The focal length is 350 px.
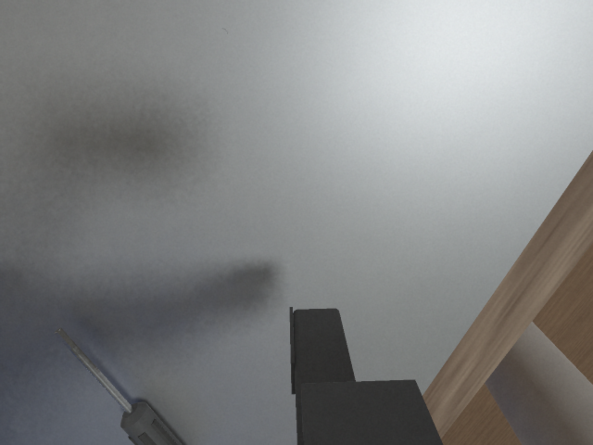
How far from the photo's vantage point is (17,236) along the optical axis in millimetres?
142

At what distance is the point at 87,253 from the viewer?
0.145 m

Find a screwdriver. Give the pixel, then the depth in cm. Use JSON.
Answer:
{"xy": [134, 415], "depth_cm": 16.6}

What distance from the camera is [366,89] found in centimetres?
12.0

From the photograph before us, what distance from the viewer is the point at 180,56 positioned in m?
0.116

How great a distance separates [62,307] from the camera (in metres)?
0.155

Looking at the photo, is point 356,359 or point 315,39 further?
point 356,359

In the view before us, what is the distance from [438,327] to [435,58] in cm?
11.2

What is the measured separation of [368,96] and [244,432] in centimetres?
17.6

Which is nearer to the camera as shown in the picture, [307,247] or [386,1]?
[386,1]

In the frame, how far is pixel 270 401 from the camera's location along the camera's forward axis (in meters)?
0.176

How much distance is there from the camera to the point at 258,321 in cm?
15.7

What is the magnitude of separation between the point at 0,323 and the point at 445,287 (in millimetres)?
200

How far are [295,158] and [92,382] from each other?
15.0cm

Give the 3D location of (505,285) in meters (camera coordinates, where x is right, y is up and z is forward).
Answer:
(0.090, -0.027, 0.149)

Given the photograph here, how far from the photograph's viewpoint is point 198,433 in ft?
0.609

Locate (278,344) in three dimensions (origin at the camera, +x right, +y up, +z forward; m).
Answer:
(-0.008, -0.057, 0.162)

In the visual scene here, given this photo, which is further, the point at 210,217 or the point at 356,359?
the point at 356,359
